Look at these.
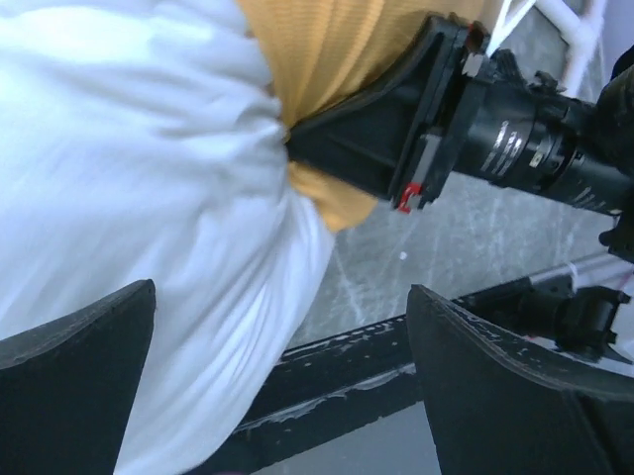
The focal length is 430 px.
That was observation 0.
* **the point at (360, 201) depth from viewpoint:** 30 cm
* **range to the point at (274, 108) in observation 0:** 24 cm
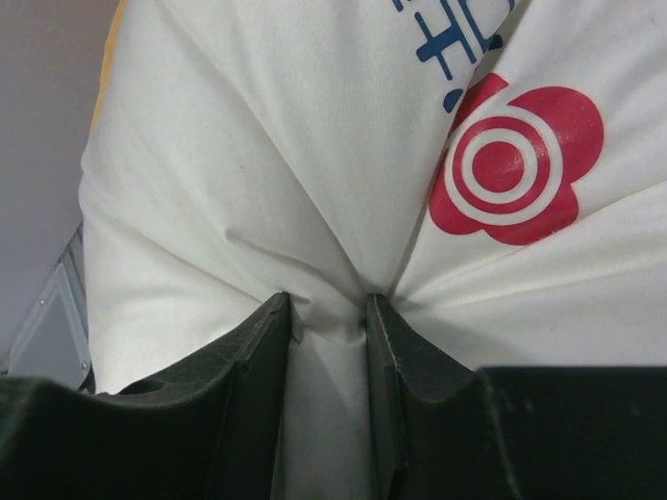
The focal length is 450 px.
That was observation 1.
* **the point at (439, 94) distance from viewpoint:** 14 cm
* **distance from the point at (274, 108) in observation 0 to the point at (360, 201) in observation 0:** 9 cm
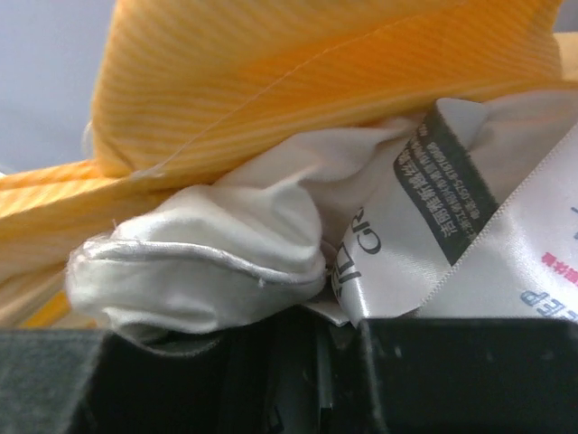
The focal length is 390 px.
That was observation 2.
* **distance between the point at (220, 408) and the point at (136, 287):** 3 cm
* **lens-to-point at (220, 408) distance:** 6 cm
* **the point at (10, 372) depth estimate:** 3 cm
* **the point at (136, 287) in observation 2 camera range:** 8 cm
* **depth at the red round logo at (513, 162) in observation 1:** 13 cm
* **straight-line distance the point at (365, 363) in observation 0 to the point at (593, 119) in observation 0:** 37 cm
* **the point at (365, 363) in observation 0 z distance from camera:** 51 cm
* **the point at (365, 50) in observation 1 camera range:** 14 cm
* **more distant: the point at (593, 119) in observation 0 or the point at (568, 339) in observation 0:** the point at (568, 339) in observation 0
